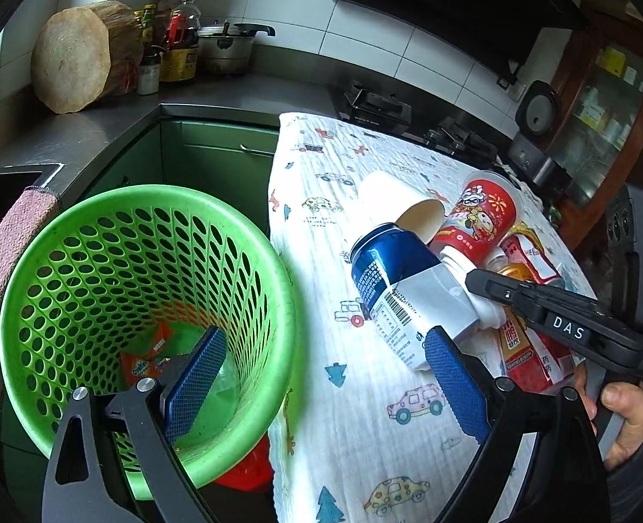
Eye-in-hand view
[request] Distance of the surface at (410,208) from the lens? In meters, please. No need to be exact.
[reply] 0.23 meters.
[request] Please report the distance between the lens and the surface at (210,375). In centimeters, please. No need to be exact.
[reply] 9 centimeters.
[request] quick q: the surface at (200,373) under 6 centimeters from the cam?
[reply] No.
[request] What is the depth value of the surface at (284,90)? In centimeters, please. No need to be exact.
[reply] 69 centimeters.
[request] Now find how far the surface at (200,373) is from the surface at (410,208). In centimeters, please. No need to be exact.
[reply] 21 centimeters.
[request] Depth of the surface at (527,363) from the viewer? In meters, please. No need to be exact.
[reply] 0.17 meters.
